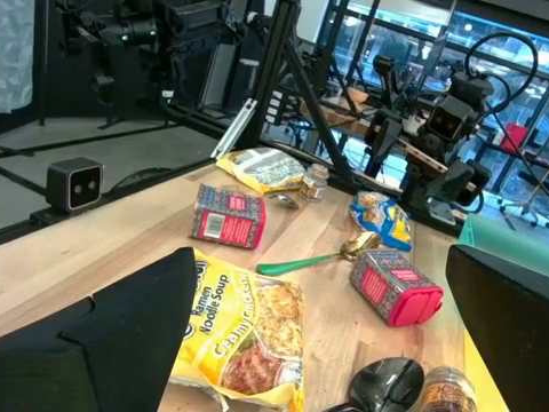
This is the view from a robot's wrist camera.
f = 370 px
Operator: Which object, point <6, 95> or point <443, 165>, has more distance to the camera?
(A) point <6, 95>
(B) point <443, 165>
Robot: (A)
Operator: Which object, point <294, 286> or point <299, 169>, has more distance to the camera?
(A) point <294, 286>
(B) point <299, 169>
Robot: (B)
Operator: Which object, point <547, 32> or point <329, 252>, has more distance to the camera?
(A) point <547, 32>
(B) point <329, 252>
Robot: (A)
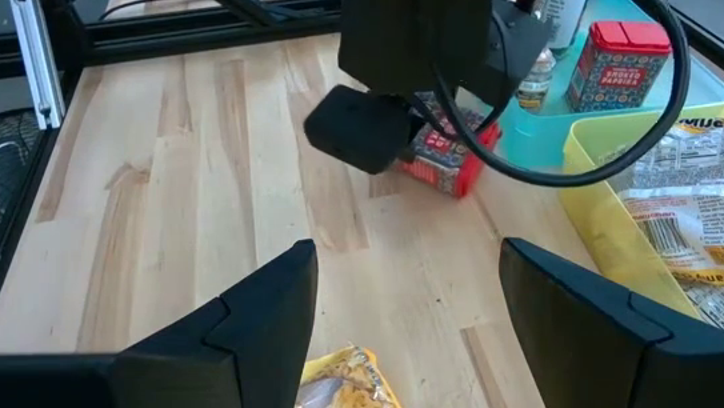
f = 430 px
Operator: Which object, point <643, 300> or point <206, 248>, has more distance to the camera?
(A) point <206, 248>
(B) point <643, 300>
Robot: (A)
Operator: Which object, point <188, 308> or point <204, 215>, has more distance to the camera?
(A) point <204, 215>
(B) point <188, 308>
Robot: (A)
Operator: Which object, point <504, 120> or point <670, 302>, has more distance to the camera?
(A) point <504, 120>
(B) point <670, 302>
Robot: (A)
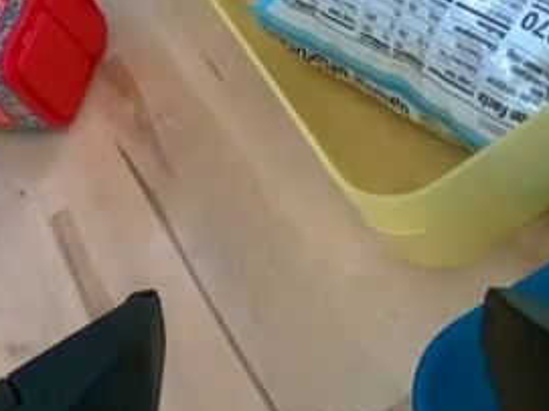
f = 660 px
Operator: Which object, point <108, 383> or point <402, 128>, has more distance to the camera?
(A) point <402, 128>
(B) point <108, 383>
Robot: (A)
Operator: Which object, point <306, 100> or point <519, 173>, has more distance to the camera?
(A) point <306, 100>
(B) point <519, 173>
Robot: (A)
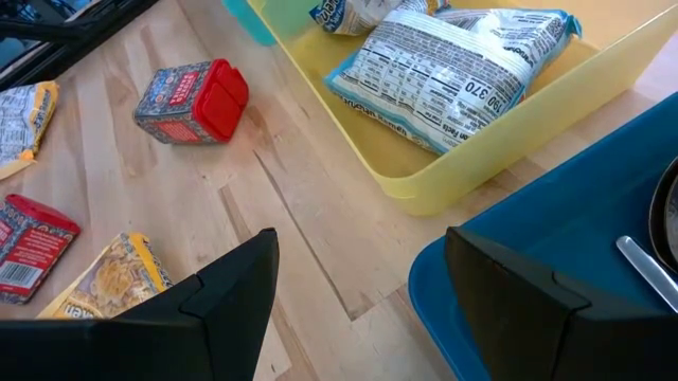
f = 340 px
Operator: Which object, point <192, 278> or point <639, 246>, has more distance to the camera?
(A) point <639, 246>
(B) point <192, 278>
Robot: (A)
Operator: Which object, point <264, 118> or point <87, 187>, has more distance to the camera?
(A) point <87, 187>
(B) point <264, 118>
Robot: (A)
